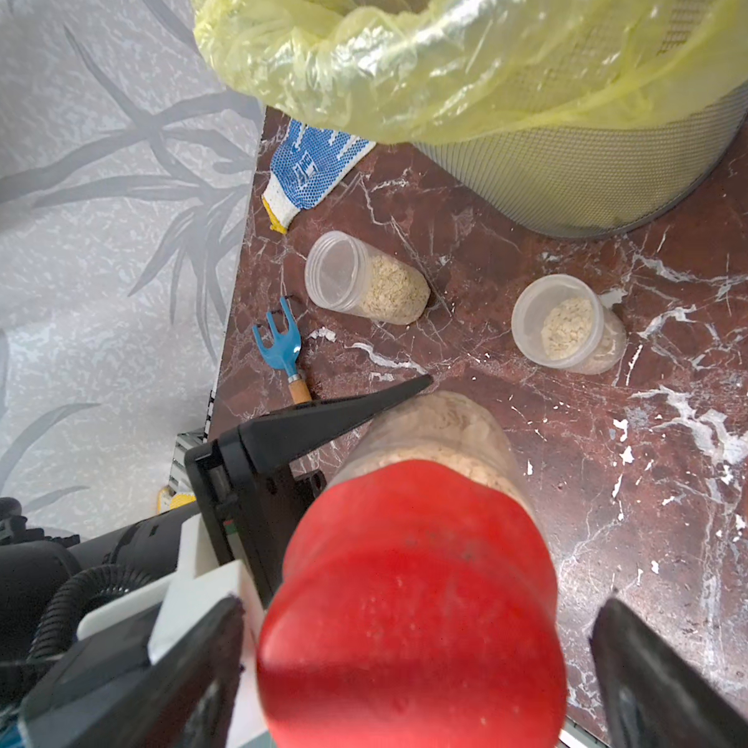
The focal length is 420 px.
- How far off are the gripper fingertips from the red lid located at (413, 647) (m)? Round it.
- 0.02 meters
